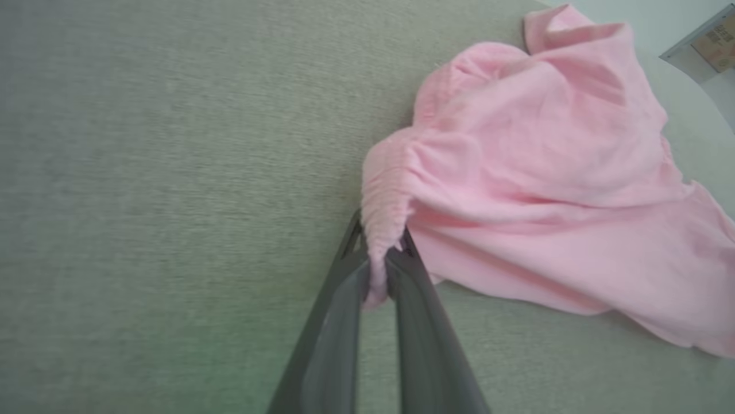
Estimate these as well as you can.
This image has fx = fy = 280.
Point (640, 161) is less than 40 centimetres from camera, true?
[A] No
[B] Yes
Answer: B
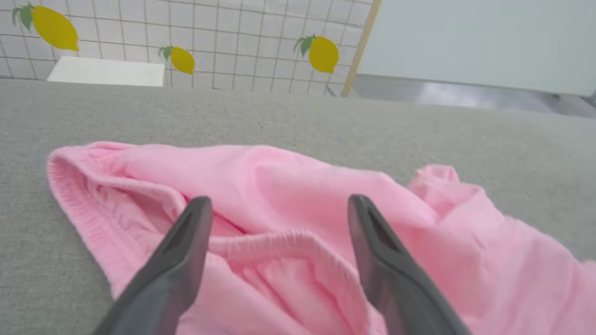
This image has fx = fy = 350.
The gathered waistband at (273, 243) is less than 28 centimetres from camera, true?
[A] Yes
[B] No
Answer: A
